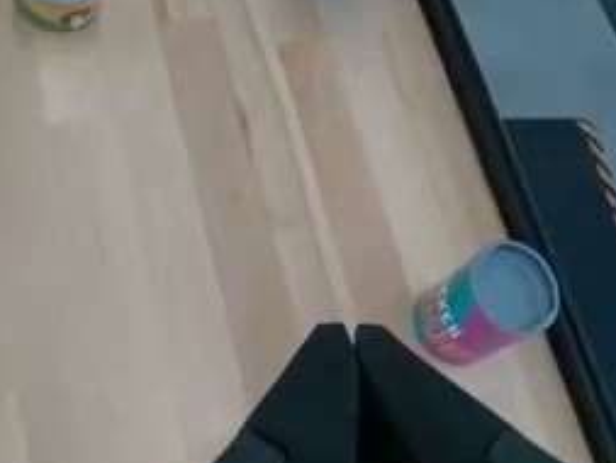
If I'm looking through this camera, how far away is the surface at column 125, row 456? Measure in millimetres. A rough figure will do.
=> 476mm
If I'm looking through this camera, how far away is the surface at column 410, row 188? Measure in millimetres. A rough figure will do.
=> 623mm
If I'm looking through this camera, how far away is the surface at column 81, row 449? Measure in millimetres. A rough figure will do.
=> 469mm
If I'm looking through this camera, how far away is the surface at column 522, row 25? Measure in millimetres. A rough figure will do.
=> 2000mm
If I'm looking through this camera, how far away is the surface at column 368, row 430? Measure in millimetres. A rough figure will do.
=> 83mm
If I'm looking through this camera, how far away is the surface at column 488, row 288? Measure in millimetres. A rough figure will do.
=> 514mm
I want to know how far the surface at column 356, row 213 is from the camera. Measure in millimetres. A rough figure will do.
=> 598mm
